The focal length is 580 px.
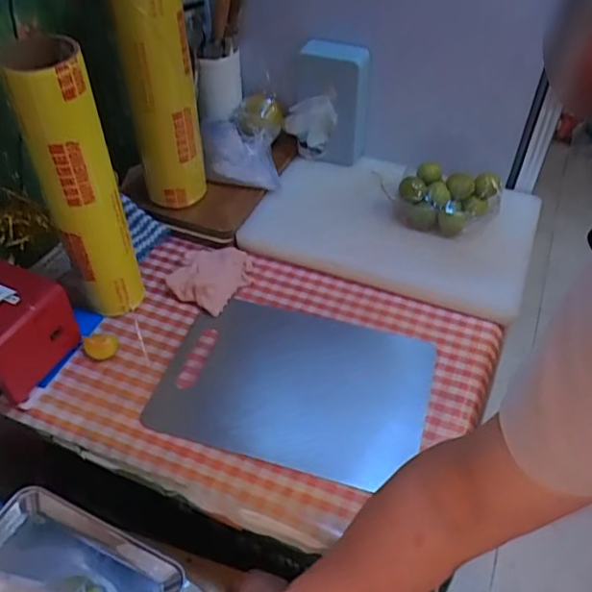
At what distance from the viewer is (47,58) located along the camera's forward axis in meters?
0.69

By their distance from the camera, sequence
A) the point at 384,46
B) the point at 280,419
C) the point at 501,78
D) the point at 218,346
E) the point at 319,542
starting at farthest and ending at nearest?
the point at 501,78 → the point at 384,46 → the point at 218,346 → the point at 280,419 → the point at 319,542

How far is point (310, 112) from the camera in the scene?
996mm

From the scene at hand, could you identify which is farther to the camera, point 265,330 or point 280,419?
point 265,330

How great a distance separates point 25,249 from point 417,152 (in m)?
0.73

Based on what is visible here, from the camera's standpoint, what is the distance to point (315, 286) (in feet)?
2.96

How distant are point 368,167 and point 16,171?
59.8cm

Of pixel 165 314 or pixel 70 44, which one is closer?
pixel 70 44

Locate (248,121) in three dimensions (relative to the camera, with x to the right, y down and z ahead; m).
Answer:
(-0.084, -0.308, 1.024)

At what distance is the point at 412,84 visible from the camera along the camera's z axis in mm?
1033

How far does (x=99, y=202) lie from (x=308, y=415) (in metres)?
0.38

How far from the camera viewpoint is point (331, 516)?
0.64 m

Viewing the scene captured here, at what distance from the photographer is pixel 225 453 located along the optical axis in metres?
0.69

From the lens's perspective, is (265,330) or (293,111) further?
(293,111)

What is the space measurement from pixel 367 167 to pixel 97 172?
53.7 centimetres

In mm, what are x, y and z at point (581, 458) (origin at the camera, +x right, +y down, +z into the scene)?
(163, 93, 330)

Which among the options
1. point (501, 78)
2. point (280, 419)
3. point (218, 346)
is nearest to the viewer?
point (280, 419)

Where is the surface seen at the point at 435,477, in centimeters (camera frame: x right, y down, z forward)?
(10.9, 14.2, 45.3)

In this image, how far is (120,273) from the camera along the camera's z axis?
824 mm

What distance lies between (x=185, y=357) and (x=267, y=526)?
26.1 centimetres

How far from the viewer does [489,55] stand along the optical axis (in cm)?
111.3

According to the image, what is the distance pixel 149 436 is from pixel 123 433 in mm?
34

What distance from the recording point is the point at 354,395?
0.76 m
